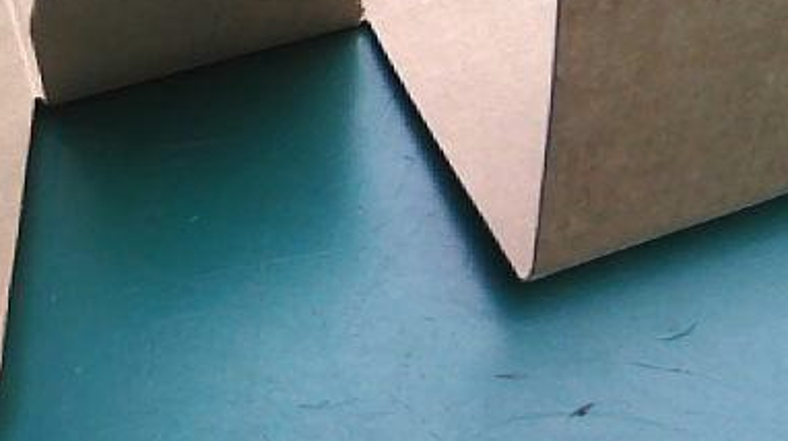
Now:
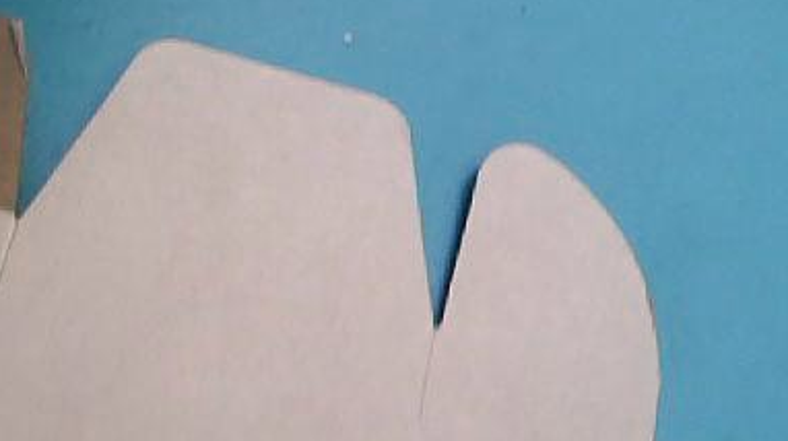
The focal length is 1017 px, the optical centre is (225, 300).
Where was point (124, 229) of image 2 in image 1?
out of view
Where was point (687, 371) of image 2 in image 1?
out of view
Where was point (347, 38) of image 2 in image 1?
out of view
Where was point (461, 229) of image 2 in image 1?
out of view
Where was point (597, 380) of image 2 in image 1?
out of view
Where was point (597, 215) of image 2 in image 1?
out of view
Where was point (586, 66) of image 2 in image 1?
out of view
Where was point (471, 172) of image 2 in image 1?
out of view
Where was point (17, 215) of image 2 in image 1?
out of view
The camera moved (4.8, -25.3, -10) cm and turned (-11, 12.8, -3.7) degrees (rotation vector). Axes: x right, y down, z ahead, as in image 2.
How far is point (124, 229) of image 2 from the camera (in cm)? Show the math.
In image 1: out of view, so can't triangulate
Estimated depth ≈ 43.2 cm
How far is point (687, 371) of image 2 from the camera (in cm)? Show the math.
In image 1: out of view, so can't triangulate
Estimated depth ≈ 45.2 cm
